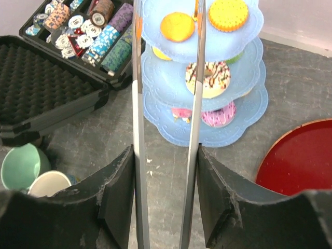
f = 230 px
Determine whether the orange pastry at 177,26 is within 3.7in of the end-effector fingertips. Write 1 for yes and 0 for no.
0

